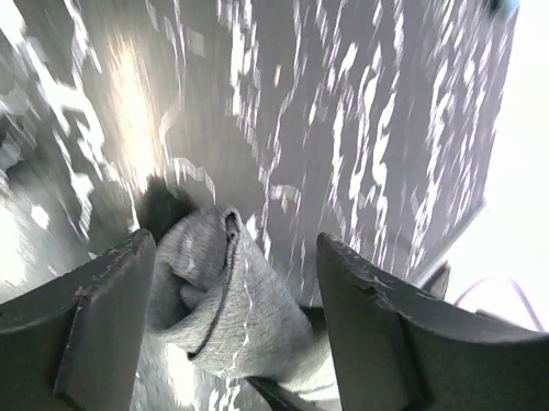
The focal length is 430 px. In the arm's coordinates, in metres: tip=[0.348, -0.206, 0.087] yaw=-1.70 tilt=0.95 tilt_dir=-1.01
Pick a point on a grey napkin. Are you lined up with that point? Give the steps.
Grey napkin: at (221, 306)
Going straight down, the gripper lands at: (118, 190)
Offset right in the picture ≈ 0.030 m
Offset up in the picture ≈ -0.060 m
Picture right, in the arm's axes = (cos(yaw), sin(yaw)) = (cos(-1.70), sin(-1.70)) = (-0.129, -0.992)
Picture up, in the arm's axes = (-sin(yaw), cos(yaw)) = (0.992, -0.129)
Move = offset right × picture right + offset up × picture up = 0.030 × (-0.129, -0.992) + (-0.060) × (0.992, -0.129) = (-0.063, -0.022) m
Target = tip + move = (0.348, -0.206) + (-0.063, -0.022) = (0.285, -0.228) m
Distance to move = √((-0.063)² + (-0.022)²) = 0.067 m
Lined up (within 0.02 m)? 0.067 ≥ 0.02, so no
